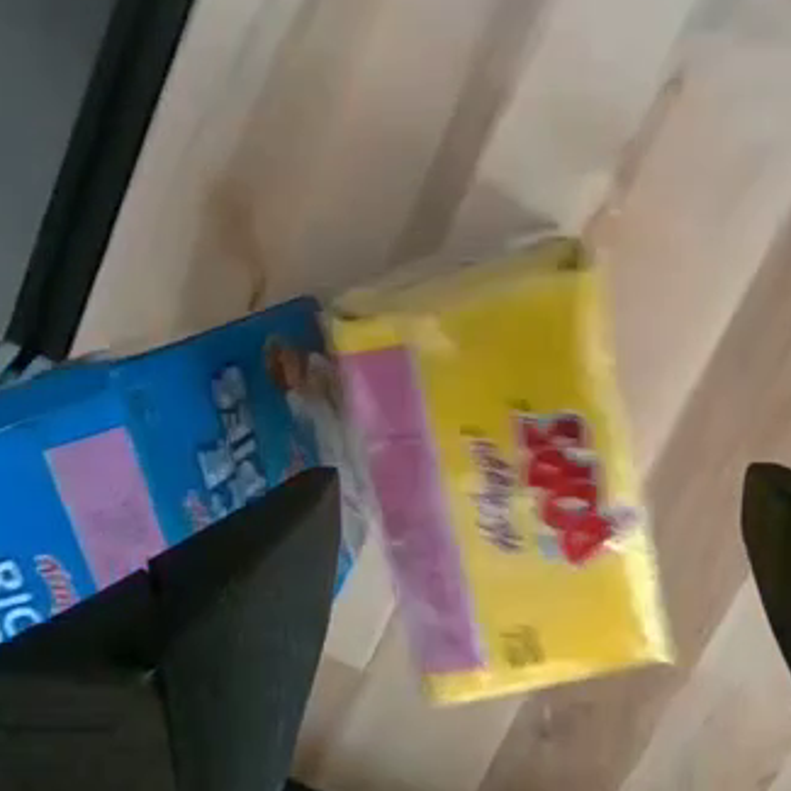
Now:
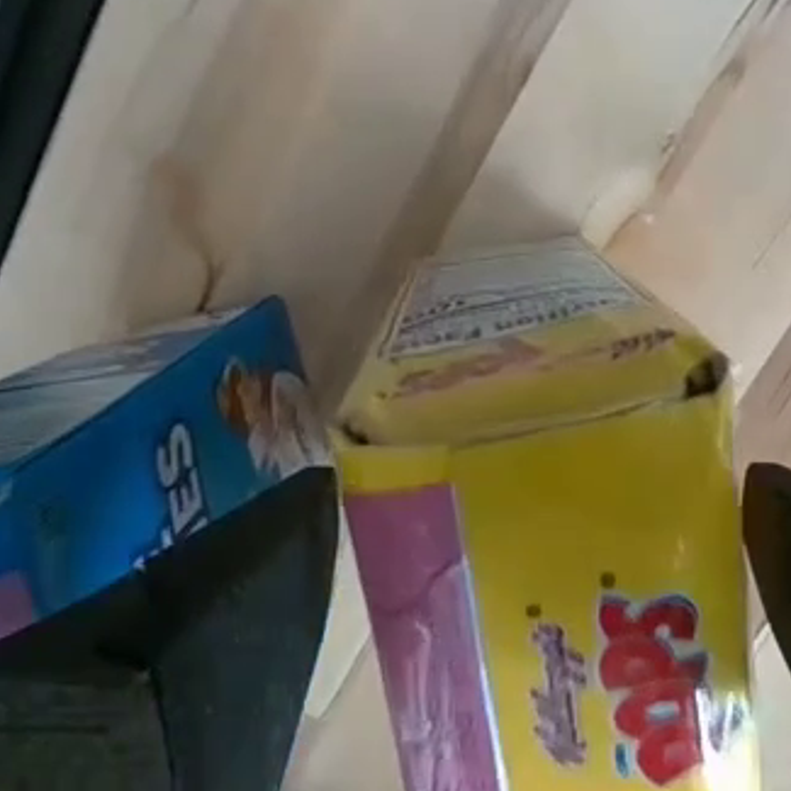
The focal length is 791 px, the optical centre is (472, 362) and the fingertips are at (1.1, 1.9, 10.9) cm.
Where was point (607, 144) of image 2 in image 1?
[574, 151]
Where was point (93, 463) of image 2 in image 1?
[166, 378]
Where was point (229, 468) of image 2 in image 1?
[273, 411]
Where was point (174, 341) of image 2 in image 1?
[228, 323]
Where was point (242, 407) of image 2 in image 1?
[283, 371]
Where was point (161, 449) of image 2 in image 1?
[217, 382]
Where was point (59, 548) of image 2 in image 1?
[149, 420]
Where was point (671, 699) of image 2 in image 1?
[575, 496]
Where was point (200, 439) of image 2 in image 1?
[250, 382]
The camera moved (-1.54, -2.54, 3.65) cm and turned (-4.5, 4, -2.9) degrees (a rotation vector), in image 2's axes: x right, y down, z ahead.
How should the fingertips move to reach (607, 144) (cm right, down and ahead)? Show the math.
Same point in image 1: (574, 151)
Lens distortion: small
Without the rotation = (574, 151) rotated by (4.5, -4, 2.9) degrees = (532, 89)
Parallax in x = 532 - 607 = -75 px
Pixels from centre = 532 - 472 = 60 px
Depth = (focal length · move right - pixels from centre · move ahead) / parallax = (791 · (-1.54) - 60 · 3.65) / (-75) = (-1218.14 - 219) / (-75) = -1437.14 / (-75) = 19.2 cm
Right of the camera = (x - centre x) · depth / focal length = (607 - 472) · 19.2 / 791 = 3.3 cm
Down from the camera = (y - centre y) · depth / focal length = (144 - 362) · 19.2 / 791 = -5.3 cm
From the fingertips = (right, down, depth) - fingertips = (3.3, -5.3, 19.2) - (1.1, 1.9, 10.9) = (2.2, -7.2, 8.3) cm
Between the fingers? no
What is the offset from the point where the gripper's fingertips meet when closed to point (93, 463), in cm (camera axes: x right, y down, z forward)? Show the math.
Same point in image 1: (166, 378)
Lens distortion: small
Without the rotation = (166, 378) rotated by (4.5, -4, 2.9) degrees = (101, 298)
Parallax in y = 298 - 463 = -165 px
Pixels from centre = 298 - 362 = -64 px
Depth = (focal length · move down - pixels from centre · move ahead) / parallax = (791 · (-2.54) - (-64) · 3.65) / (-165) = (-2009.14 - (-233.6)) / (-165) = -1775.54 / (-165) = 10.8 cm
Right of the camera = (x - centre x) · depth / focal length = (93 - 472) · 10.8 / 791 = -5.2 cm
Down from the camera = (y - centre y) · depth / focal length = (463 - 362) · 10.8 / 791 = 1.4 cm
From the fingertips = (right, down, depth) - fingertips = (-5.2, 1.4, 10.8) - (1.1, 1.9, 10.9) = (-6.3, -0.5, -0.1) cm
Between the fingers? no
